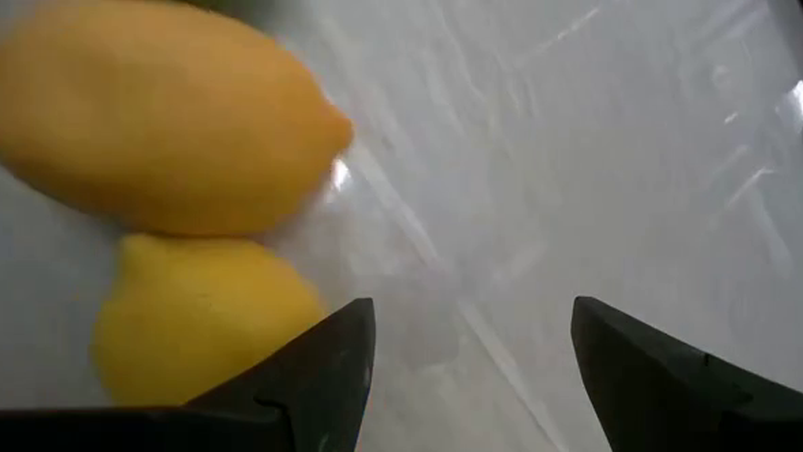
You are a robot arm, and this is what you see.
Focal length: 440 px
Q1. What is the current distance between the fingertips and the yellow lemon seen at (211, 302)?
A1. About 6.0 centimeters from the yellow lemon seen at (211, 302).

